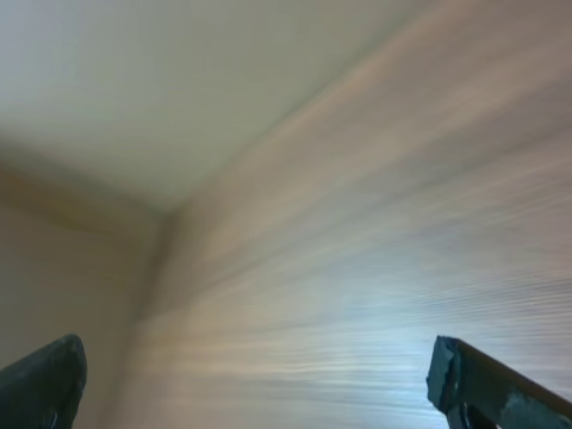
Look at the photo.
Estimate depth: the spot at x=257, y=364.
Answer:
41.8 centimetres, roughly.
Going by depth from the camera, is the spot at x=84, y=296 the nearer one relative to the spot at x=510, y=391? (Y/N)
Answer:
N.
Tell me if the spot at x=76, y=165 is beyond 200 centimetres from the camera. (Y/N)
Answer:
N.
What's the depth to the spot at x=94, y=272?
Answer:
Estimated at 80.6 centimetres.
